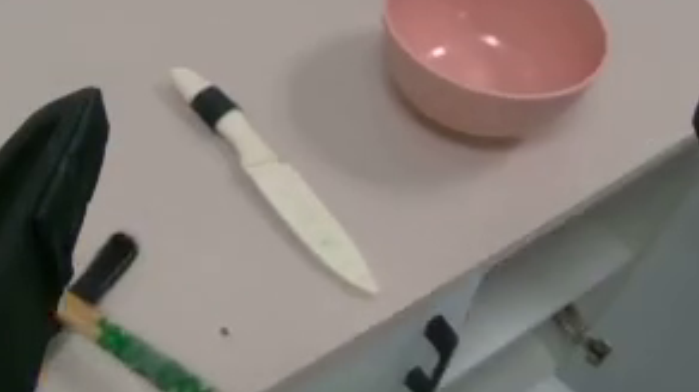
Is it the case that the white knife located at (271, 178) is closer to the camera than the surface at (652, 228)?
A) No B) Yes
B
Let me know the depth of the pink bowl located at (496, 39).
A) 226.7 cm B) 56.2 cm C) 89.5 cm D) 142.4 cm
B
Which is further into the scene, the surface at (137, 22) or the surface at (44, 168)?
A) the surface at (44, 168) B) the surface at (137, 22)
B
I'm checking: the surface at (647, 323) further than 200 cm from the camera?
A) Yes B) No
B
